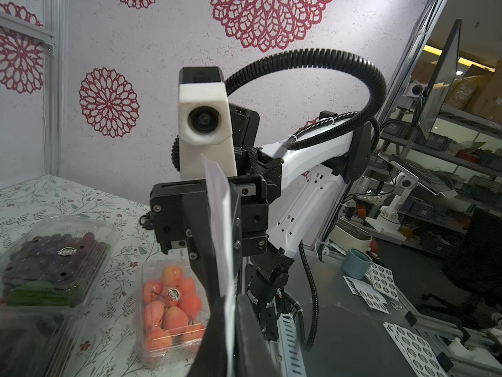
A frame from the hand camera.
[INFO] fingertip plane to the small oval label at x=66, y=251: 0.225 meters
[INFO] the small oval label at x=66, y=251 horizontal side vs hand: left
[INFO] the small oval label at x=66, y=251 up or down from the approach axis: down
